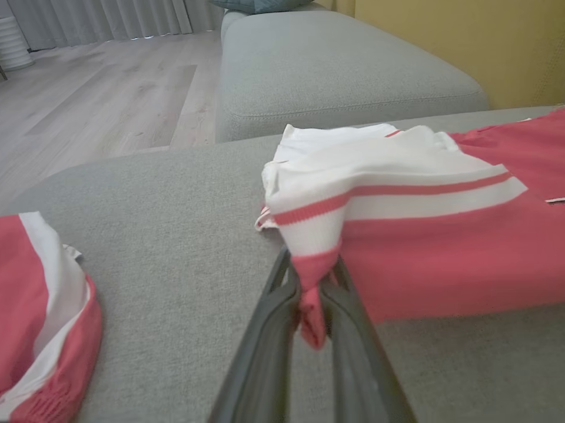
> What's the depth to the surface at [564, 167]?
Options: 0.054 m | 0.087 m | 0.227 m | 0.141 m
0.227 m
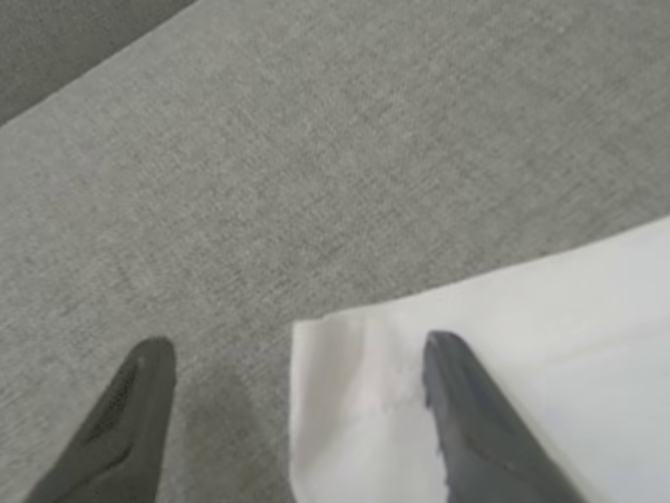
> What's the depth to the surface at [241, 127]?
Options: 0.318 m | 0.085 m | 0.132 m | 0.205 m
0.132 m
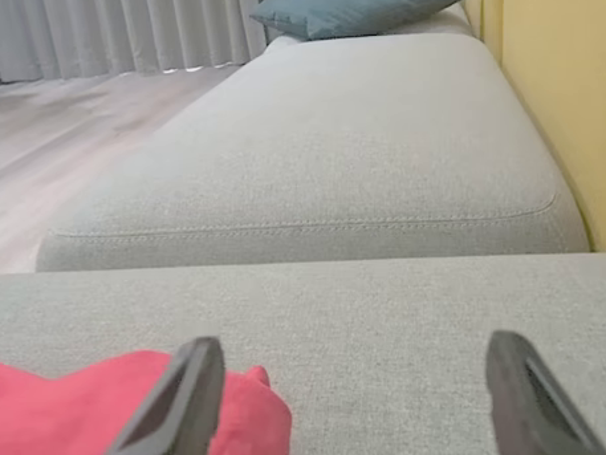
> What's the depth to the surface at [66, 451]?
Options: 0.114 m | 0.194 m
0.194 m
